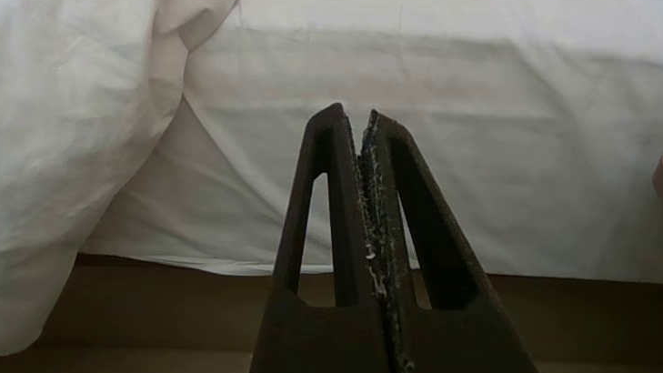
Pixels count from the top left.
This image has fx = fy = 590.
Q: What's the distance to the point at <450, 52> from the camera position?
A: 0.380 m.
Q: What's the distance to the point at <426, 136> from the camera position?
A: 0.411 m.
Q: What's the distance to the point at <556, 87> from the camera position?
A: 0.383 m.
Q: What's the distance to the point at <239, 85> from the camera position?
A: 0.402 m.
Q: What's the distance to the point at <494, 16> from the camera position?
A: 0.377 m.
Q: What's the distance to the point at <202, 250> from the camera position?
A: 0.507 m.
